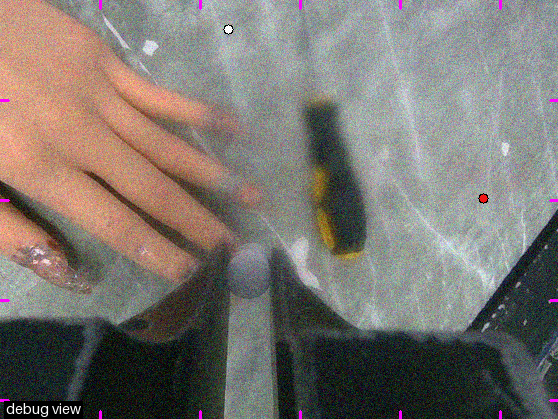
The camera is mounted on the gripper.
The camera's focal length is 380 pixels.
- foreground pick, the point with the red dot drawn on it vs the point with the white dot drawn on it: The point with the white dot drawn on it.
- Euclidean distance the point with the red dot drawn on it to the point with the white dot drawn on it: 20 cm.
